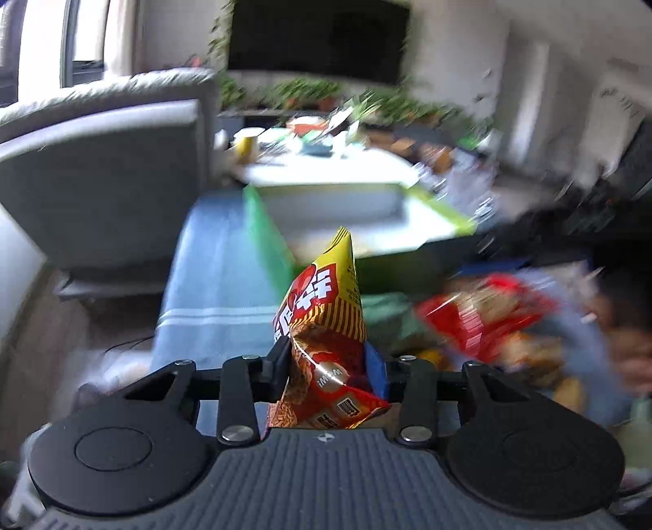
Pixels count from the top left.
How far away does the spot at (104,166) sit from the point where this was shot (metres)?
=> Approximately 0.45 m
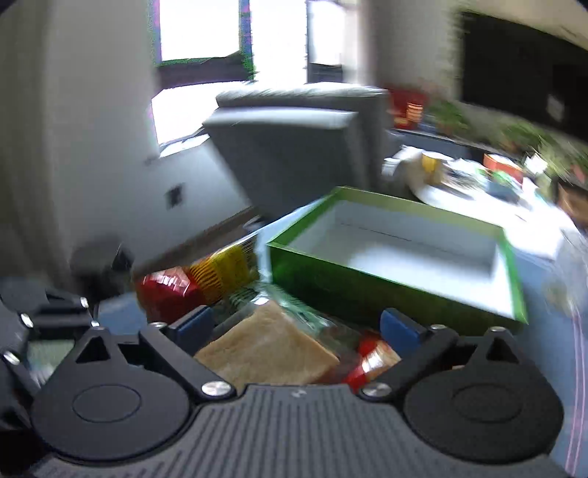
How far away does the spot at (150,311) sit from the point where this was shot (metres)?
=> Approximately 0.21 m
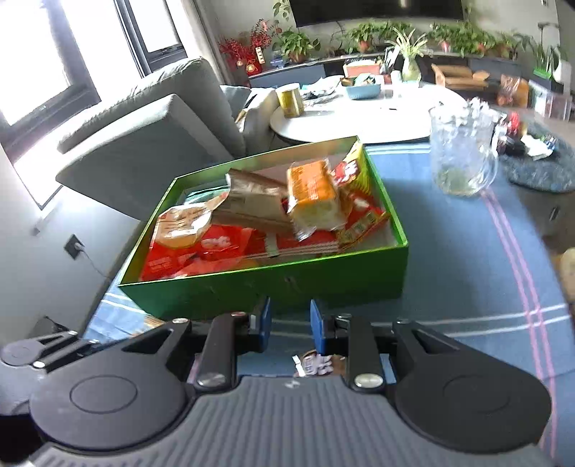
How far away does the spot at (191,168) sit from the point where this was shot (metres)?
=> Approximately 0.64 m
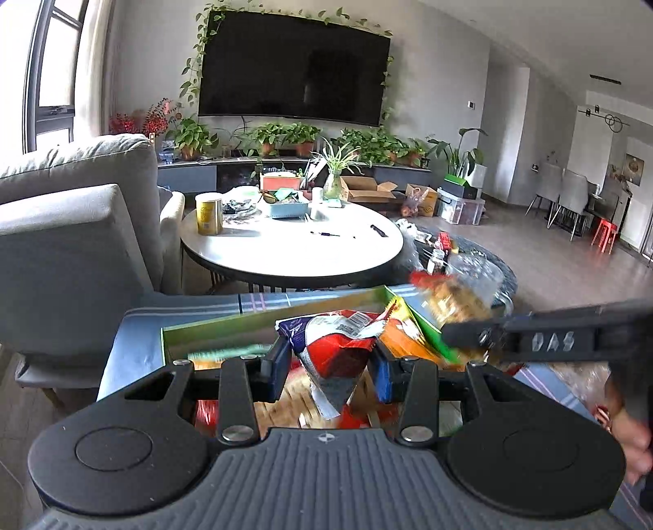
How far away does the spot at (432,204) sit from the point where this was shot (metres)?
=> Approximately 2.66 m
